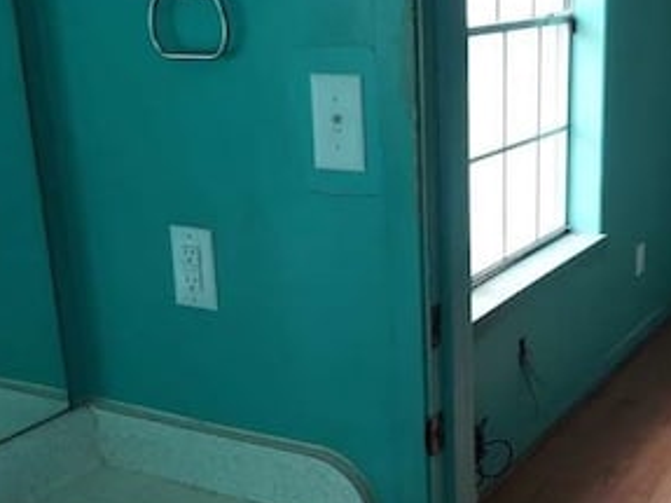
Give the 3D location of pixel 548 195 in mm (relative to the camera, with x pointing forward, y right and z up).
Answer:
(3604, 742, 195)

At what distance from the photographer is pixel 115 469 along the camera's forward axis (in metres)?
1.63

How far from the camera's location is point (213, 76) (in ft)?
4.57

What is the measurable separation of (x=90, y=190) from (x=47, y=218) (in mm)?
84

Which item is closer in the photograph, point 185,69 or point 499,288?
point 185,69

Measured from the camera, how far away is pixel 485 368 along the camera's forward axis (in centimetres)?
302

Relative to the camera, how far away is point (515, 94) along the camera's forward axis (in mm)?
3283

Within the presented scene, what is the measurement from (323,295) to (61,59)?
0.51m

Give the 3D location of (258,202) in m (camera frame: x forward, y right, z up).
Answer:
(1.40, -0.10, 0.06)

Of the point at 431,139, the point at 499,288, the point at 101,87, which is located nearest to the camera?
the point at 431,139

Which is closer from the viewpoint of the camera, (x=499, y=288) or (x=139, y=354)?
(x=139, y=354)

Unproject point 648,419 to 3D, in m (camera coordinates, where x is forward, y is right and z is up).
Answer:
(3.55, 1.10, -0.59)

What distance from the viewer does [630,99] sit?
3.79 metres

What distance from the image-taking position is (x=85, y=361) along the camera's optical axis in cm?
164

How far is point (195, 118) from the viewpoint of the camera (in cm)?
143

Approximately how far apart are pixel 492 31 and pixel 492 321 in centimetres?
84

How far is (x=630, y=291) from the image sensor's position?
4.07 metres

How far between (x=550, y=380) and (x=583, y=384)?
1.05ft

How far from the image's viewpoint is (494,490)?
311cm

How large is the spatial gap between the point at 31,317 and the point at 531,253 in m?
2.17

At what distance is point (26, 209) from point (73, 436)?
0.35m

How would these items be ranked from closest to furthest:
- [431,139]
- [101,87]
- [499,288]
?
[431,139]
[101,87]
[499,288]

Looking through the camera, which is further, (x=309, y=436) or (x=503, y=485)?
(x=503, y=485)
